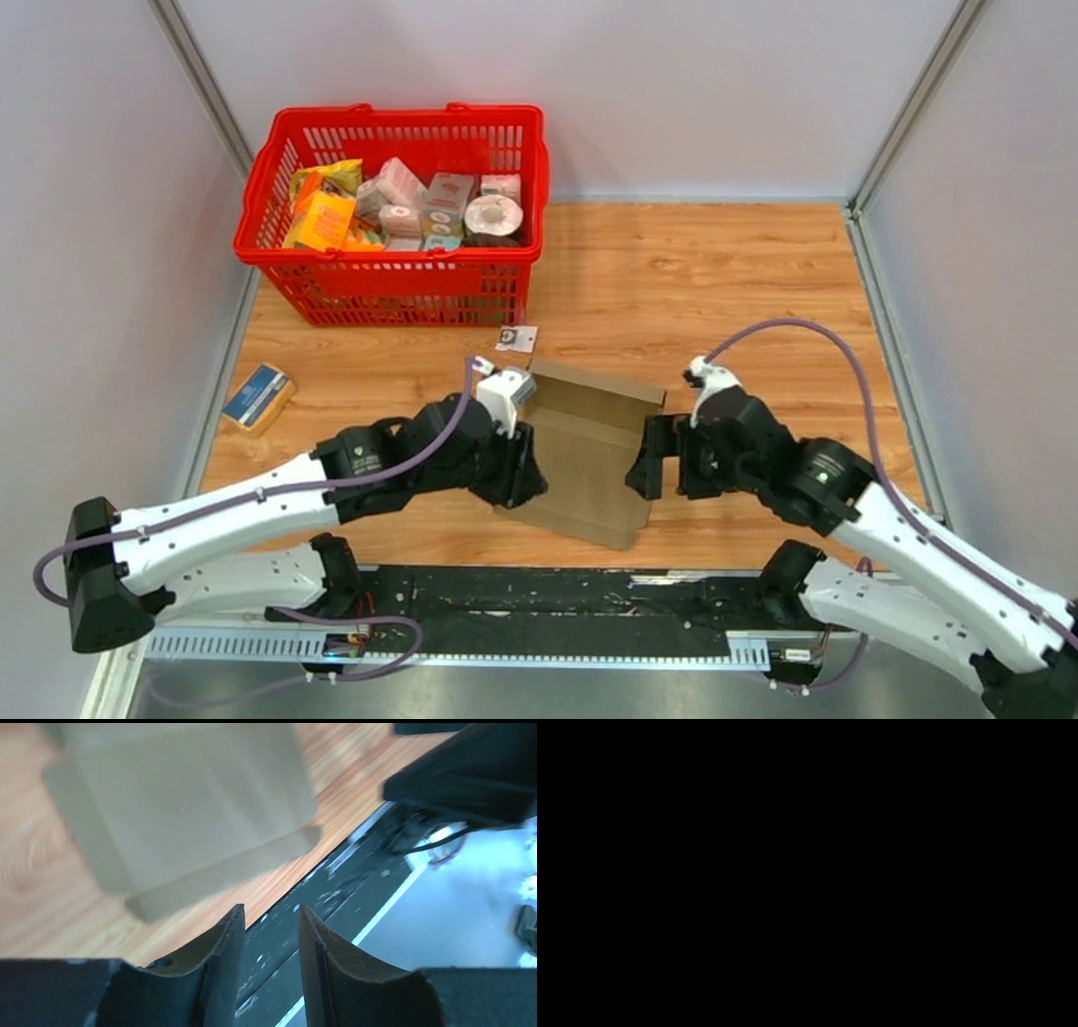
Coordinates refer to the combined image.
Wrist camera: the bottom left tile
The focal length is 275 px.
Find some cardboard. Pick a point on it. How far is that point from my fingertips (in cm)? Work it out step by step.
Where the fingertips would meet: pixel (270, 909), depth ≈ 14.9 cm
Cardboard: pixel (184, 811), depth ≈ 27.0 cm
Forward = object depth - fingertip depth = 27.0 - 14.9 = 12.1 cm
Right of the fingertips ≈ -8.6 cm
Down from the fingertips ≈ -8.2 cm
Straight-line distance = sqrt(forward^2 + right^2 + down^2) = sqrt(12.1^2 + (-8.6)^2 + (-8.2)^2) = 17.0 cm
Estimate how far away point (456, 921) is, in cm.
48.5
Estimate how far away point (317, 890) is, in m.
0.347
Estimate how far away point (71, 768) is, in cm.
22.6
